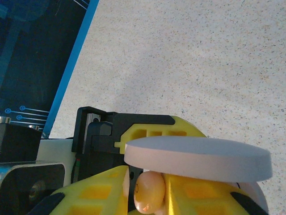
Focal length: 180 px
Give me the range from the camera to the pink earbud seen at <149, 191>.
around 3.3 inches

